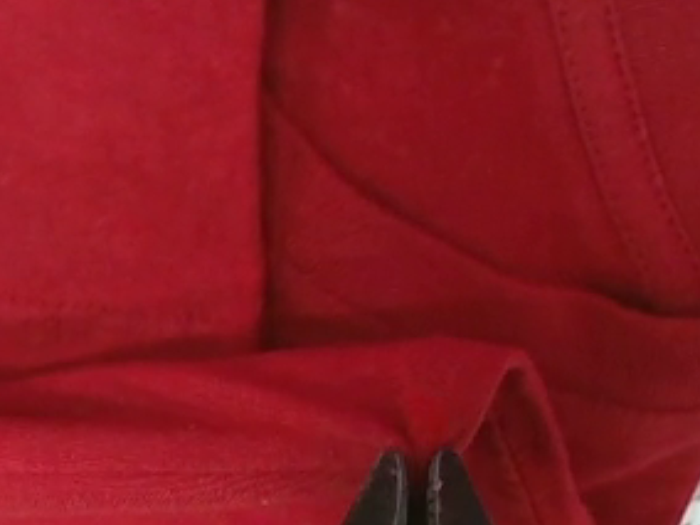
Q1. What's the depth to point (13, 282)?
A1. 7.3 inches

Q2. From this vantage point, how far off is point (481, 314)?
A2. 6.7 inches

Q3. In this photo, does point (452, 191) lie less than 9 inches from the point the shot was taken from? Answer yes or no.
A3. yes

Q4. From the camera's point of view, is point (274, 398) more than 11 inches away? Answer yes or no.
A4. no

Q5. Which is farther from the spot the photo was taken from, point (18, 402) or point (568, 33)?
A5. point (18, 402)

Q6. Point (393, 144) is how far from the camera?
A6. 6.6 inches

